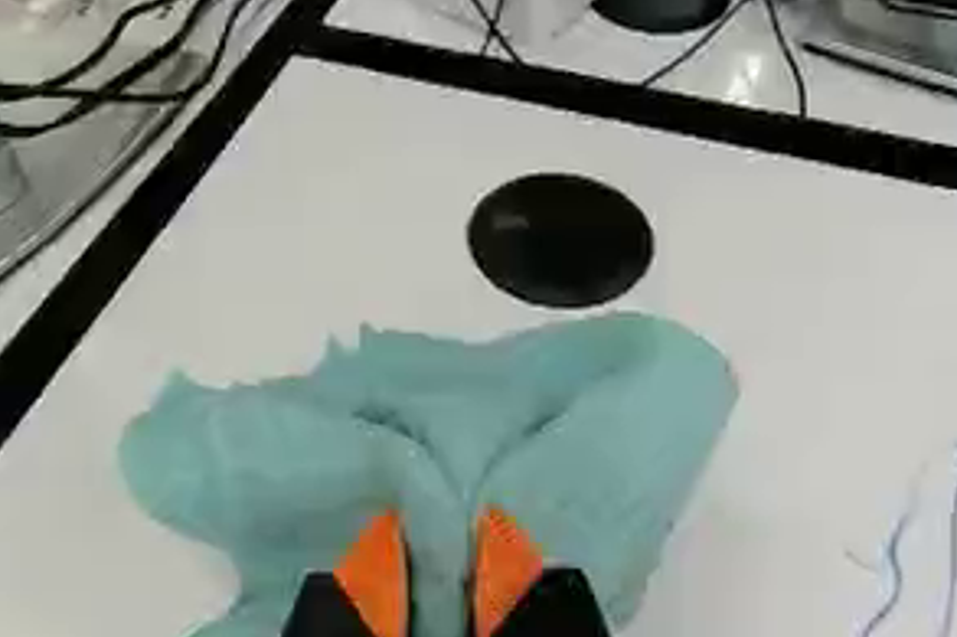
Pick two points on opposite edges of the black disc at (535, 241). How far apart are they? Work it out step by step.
True size ≈ 8.8 cm
Opposite edges: (468, 241), (651, 241)
Apparent size = 651 - 468 = 183 px
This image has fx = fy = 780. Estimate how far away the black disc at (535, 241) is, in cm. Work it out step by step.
Distance from the camera = focal length × true size / apparent size = 780 × 8.8 / 183 = 37.5 cm
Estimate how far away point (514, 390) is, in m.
0.208
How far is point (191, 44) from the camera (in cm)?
53.1
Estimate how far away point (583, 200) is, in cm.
38.7
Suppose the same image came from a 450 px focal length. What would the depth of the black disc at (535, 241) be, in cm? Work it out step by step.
Distance from the camera = focal length × true size / apparent size = 450 × 8.8 / 183 = 21.6 cm
